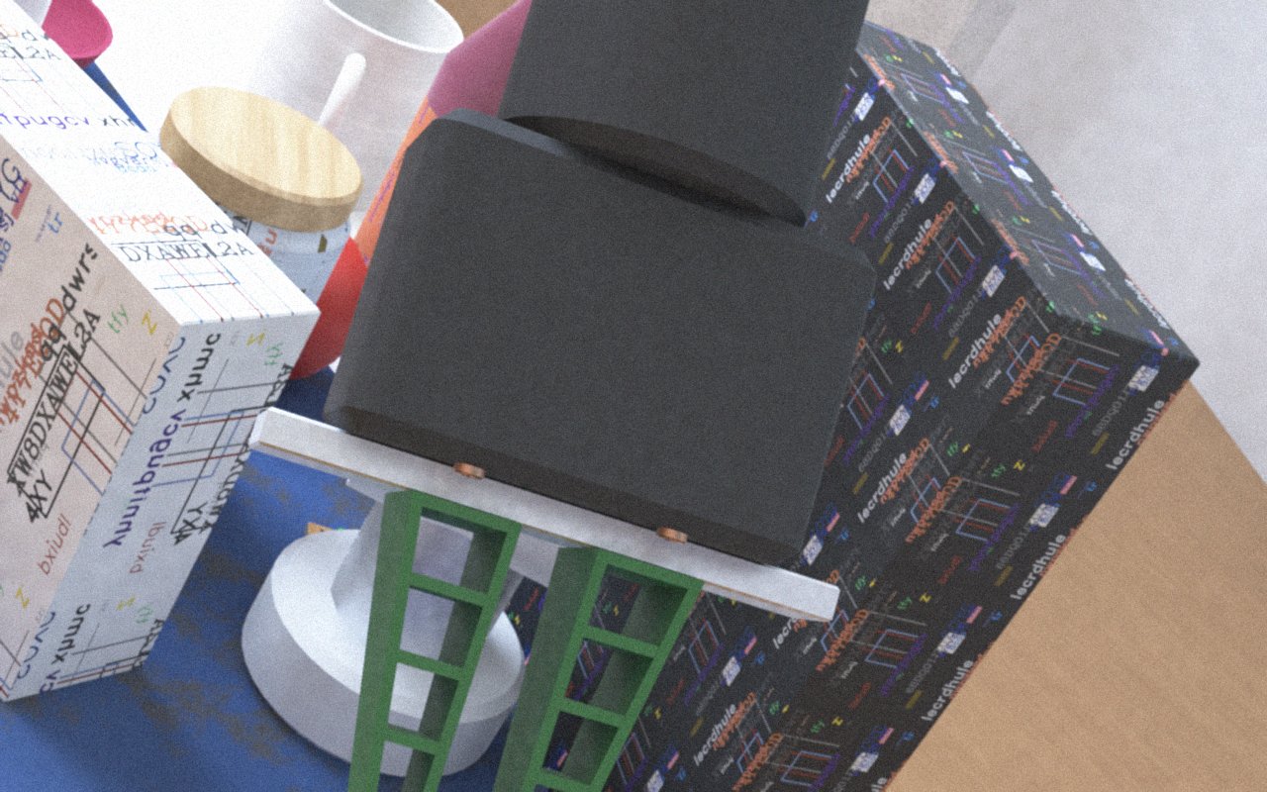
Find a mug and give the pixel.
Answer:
(356,71)

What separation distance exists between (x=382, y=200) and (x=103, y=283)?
0.32 metres

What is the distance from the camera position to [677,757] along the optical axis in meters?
0.71

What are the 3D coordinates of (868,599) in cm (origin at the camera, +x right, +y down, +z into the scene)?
(7.1, 6.2, 64.5)

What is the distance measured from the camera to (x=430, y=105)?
925 mm

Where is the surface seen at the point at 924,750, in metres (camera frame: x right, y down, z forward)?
(0.349, 0.427, 2.558)

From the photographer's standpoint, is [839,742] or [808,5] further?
[839,742]

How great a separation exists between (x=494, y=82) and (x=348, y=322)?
0.12 m

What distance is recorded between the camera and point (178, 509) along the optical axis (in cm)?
67.8

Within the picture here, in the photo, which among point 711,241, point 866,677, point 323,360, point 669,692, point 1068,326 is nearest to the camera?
point 711,241

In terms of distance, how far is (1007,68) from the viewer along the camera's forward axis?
16.791ft

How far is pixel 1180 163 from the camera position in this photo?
4417 mm

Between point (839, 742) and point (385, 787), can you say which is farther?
point (385, 787)

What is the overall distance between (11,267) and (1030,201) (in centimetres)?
31.9

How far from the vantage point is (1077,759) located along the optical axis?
2.72 meters

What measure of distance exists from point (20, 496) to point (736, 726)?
9.38 inches

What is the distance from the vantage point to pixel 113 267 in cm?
63.0

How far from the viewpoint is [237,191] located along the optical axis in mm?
721
